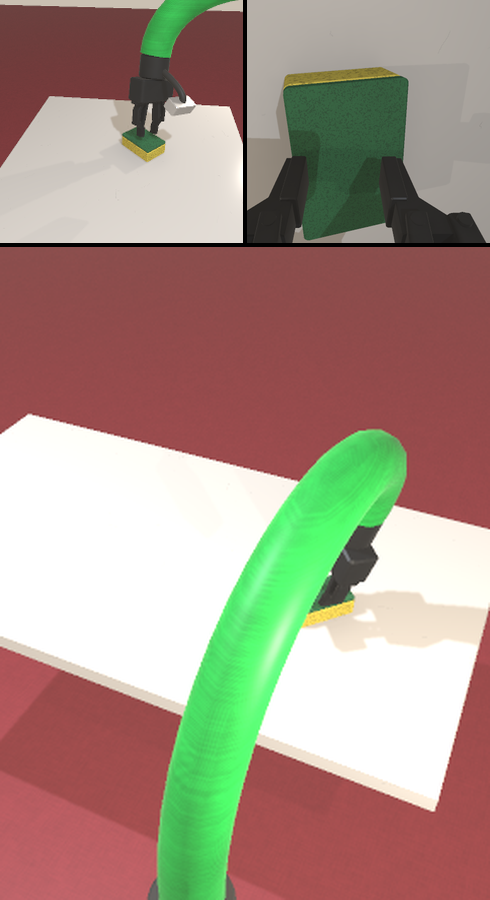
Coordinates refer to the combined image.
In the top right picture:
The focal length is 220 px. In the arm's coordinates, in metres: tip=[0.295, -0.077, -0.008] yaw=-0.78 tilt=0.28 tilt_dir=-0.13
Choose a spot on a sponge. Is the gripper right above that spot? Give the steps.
Sponge: pixel (344, 142)
Where the gripper would land: (340, 160)
Gap right in the image ≈ 0.002 m
Gap up in the image ≈ 0.009 m
Image right, in the arm's axes = (cos(yaw), sin(yaw)) = (cos(-0.78), sin(-0.78)) = (0.711, -0.703)
Image up, in the arm's axes = (-sin(yaw), cos(yaw)) = (0.703, 0.711)
Move = gap right × image right + gap up × image up = 0.002 × (0.711, -0.703) + 0.009 × (0.703, 0.711) = (0.008, 0.005) m
New position = tip + move = (0.295, -0.077) + (0.008, 0.005) = (0.303, -0.072) m
Distance to move = √(0.008² + 0.005²) = 0.009 m
Lined up (within 0.02 m)? 0.009 < 0.02, so yes
